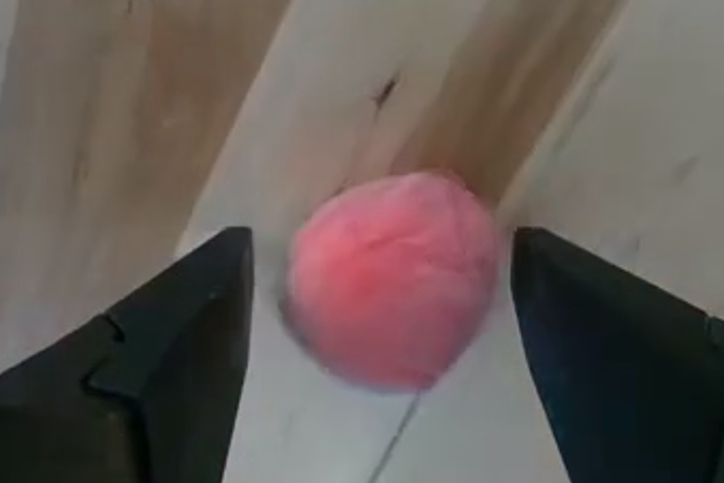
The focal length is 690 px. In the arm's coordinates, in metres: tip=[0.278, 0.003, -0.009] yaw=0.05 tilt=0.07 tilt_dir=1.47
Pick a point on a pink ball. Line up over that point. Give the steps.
Pink ball: pixel (398, 244)
Spot straight below the gripper: (398, 263)
Gap right in the picture: about -0.001 m
Gap up in the picture: about 0.008 m
Picture right, in the arm's axes = (cos(yaw), sin(yaw)) = (cos(0.05), sin(0.05)) = (0.999, 0.050)
Picture up, in the arm's axes = (-sin(yaw), cos(yaw)) = (-0.050, 0.999)
Move = gap right * picture right + gap up * picture up = -0.001 * (0.999, 0.050) + 0.008 * (-0.050, 0.999) = (-0.001, 0.008) m
New position = tip + move = (0.278, 0.003) + (-0.001, 0.008) = (0.277, 0.011) m
Length of the move = sqrt((-0.001)^2 + 0.008^2) = 0.008 m
Already lined up (within 0.02 m)? 0.008 < 0.02, so yes
